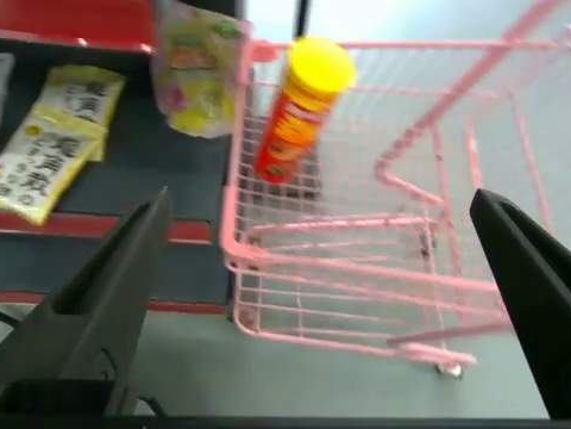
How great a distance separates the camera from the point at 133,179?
0.656 metres

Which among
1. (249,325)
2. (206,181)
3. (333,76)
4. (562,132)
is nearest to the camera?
(333,76)

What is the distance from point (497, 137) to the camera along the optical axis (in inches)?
56.08

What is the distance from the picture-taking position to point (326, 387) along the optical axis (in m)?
1.032

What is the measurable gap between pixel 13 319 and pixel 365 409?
916 millimetres

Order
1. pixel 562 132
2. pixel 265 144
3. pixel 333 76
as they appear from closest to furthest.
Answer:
1. pixel 333 76
2. pixel 265 144
3. pixel 562 132

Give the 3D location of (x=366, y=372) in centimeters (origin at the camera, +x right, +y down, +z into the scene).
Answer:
(22.2, 43.0, 105.8)

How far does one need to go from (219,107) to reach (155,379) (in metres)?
0.730

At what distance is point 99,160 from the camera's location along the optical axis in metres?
0.664

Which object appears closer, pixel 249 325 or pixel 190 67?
pixel 190 67

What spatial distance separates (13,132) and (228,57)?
39.8cm

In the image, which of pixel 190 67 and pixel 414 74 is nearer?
pixel 190 67

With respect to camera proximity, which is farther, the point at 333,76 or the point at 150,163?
the point at 150,163

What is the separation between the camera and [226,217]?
406 mm

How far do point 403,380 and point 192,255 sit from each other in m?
0.664

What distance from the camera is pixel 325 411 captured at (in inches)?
39.68

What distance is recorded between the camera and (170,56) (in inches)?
23.68

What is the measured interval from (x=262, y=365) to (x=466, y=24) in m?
1.643

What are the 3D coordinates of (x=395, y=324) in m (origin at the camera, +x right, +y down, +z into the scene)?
(0.317, 0.318, 1.117)

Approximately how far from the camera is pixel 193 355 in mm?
1027

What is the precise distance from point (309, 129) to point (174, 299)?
2.201 feet

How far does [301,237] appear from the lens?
117.3cm

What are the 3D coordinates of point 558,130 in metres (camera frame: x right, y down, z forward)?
(1.046, -0.322, 1.474)
